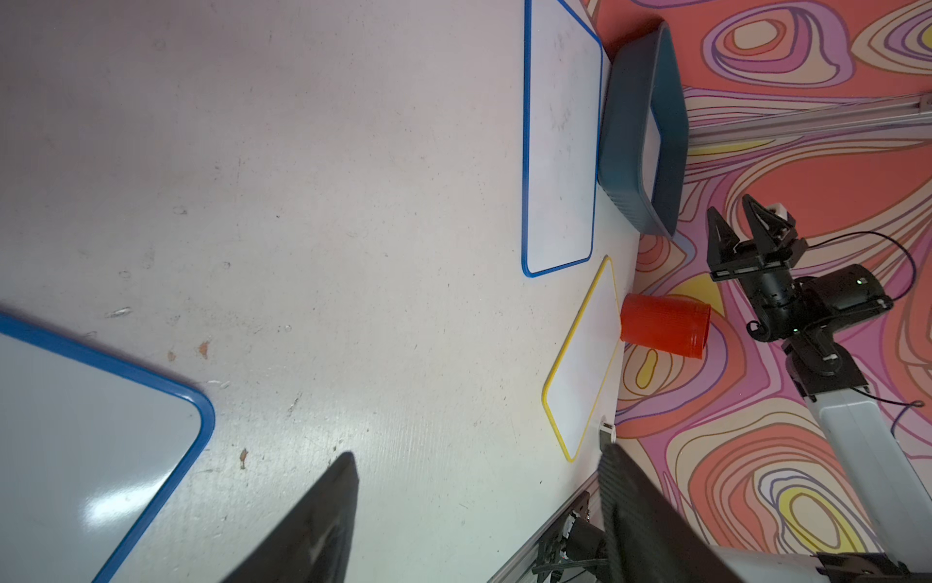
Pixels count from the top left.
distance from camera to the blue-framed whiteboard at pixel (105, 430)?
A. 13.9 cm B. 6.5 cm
A.
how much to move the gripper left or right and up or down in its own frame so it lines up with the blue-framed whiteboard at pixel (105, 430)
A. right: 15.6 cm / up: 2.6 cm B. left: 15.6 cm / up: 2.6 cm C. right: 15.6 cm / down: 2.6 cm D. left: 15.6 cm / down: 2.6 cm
D.
